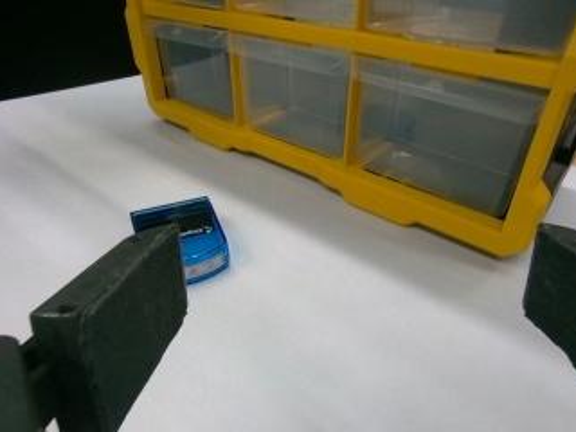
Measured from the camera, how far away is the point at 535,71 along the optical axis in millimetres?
180

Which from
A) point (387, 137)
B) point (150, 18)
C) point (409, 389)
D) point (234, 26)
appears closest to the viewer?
point (409, 389)

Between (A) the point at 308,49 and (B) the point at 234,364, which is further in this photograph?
(A) the point at 308,49

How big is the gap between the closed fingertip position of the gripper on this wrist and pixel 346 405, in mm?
90

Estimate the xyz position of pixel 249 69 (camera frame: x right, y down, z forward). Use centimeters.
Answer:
(-3.2, -12.3, 33.1)

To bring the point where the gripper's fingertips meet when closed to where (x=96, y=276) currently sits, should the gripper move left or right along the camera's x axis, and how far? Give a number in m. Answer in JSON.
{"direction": "left", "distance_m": 0.053}

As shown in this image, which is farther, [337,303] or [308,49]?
[308,49]

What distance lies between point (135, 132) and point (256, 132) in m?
0.143

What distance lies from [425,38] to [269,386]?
0.671 ft

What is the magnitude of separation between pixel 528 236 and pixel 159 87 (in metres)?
0.375

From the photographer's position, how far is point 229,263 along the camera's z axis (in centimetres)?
23.9

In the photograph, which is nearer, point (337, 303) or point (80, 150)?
point (337, 303)

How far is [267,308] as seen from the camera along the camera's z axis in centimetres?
21.2

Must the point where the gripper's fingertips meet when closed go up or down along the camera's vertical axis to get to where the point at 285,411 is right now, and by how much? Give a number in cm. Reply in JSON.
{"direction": "down", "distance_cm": 7.3}

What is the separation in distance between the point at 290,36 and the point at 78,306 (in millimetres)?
257

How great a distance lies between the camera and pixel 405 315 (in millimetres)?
203

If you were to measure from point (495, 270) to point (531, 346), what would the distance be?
2.21 inches

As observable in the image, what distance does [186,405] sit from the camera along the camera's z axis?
16.8 centimetres

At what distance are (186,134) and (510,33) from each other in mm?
311

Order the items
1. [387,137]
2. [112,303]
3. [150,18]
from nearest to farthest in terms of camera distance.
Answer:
[112,303] < [387,137] < [150,18]

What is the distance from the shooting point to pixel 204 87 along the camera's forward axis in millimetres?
382

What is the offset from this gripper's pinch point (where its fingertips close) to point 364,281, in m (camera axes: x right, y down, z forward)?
(0.027, 0.030, 0.115)

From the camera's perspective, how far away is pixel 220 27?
0.323 m

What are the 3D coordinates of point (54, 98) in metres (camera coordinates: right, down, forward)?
(-0.288, -0.146, 0.508)

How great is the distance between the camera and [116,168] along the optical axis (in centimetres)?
35.0

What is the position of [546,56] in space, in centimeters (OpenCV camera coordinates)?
(12.8, -7.9, 18.2)

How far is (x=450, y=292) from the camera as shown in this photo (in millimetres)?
216
